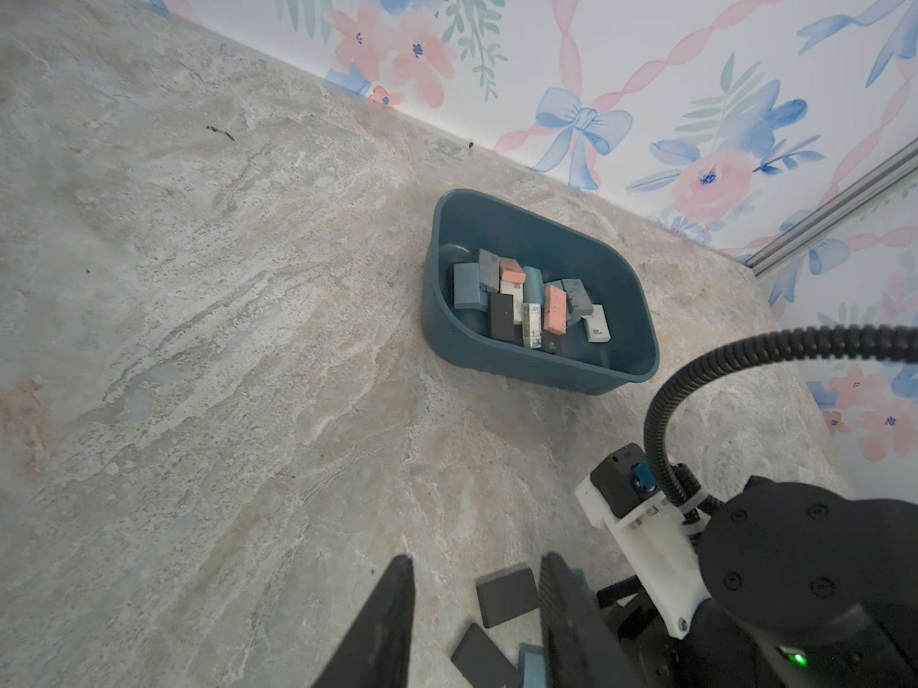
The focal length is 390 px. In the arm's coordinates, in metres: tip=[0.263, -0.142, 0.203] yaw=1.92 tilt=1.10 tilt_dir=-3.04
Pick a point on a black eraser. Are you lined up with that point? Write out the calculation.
Black eraser: pixel (508, 595)
Spot straight below the gripper: (345, 596)
Gap right in the picture ≈ 0.111 m
Gap up in the picture ≈ 0.001 m
Picture right, in the arm's axes = (cos(yaw), sin(yaw)) = (cos(1.92), sin(1.92)) = (-0.342, 0.940)
Picture up, in the arm's axes = (-sin(yaw), cos(yaw)) = (-0.940, -0.342)
Move = gap right × picture right + gap up × picture up = 0.111 × (-0.342, 0.940) + 0.001 × (-0.940, -0.342) = (-0.039, 0.104) m
Target = tip + move = (0.263, -0.142) + (-0.039, 0.104) = (0.224, -0.038) m
Distance to move = √((-0.039)² + 0.104²) = 0.111 m
Lined up (within 0.02 m)? 0.111 ≥ 0.02, so no
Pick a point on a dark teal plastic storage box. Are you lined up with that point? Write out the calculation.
Dark teal plastic storage box: pixel (477, 223)
Spot straight below the gripper: (345, 596)
Gap right in the picture ≈ 0.070 m
Gap up in the picture ≈ 0.308 m
Picture right, in the arm's axes = (cos(yaw), sin(yaw)) = (cos(1.92), sin(1.92)) = (-0.342, 0.940)
Picture up, in the arm's axes = (-sin(yaw), cos(yaw)) = (-0.940, -0.342)
Move = gap right × picture right + gap up × picture up = 0.070 × (-0.342, 0.940) + 0.308 × (-0.940, -0.342) = (-0.313, -0.040) m
Target = tip + move = (0.263, -0.142) + (-0.313, -0.040) = (-0.050, -0.182) m
Distance to move = √((-0.313)² + (-0.040)²) = 0.316 m
Lined up (within 0.02 m)? 0.316 ≥ 0.02, so no
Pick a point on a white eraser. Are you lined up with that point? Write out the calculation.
White eraser: pixel (596, 321)
Spot straight below the gripper: (345, 596)
Gap right in the picture ≈ 0.235 m
Gap up in the picture ≈ 0.258 m
Picture right, in the arm's axes = (cos(yaw), sin(yaw)) = (cos(1.92), sin(1.92)) = (-0.342, 0.940)
Picture up, in the arm's axes = (-sin(yaw), cos(yaw)) = (-0.940, -0.342)
Move = gap right × picture right + gap up × picture up = 0.235 × (-0.342, 0.940) + 0.258 × (-0.940, -0.342) = (-0.323, 0.133) m
Target = tip + move = (0.263, -0.142) + (-0.323, 0.133) = (-0.060, -0.009) m
Distance to move = √((-0.323)² + 0.133²) = 0.349 m
Lined up (within 0.02 m)? 0.349 ≥ 0.02, so no
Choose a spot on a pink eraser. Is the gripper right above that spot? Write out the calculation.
Pink eraser: pixel (553, 294)
Spot straight below the gripper: (345, 596)
Gap right in the picture ≈ 0.159 m
Gap up in the picture ≈ 0.252 m
Picture right, in the arm's axes = (cos(yaw), sin(yaw)) = (cos(1.92), sin(1.92)) = (-0.342, 0.940)
Picture up, in the arm's axes = (-sin(yaw), cos(yaw)) = (-0.940, -0.342)
Move = gap right × picture right + gap up × picture up = 0.159 × (-0.342, 0.940) + 0.252 × (-0.940, -0.342) = (-0.291, 0.063) m
Target = tip + move = (0.263, -0.142) + (-0.291, 0.063) = (-0.028, -0.079) m
Distance to move = √((-0.291)² + 0.063²) = 0.298 m
Lined up (within 0.02 m)? 0.298 ≥ 0.02, so no
